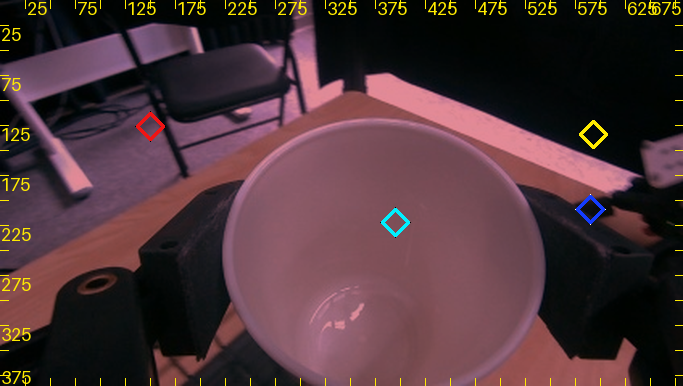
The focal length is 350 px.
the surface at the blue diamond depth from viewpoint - 0.4 m.
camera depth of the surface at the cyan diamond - 0.1 m.
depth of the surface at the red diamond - 1.7 m.
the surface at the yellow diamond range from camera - 1.0 m.
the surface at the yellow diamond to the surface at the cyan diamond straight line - 1.2 m.
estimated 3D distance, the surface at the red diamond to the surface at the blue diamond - 1.8 m.
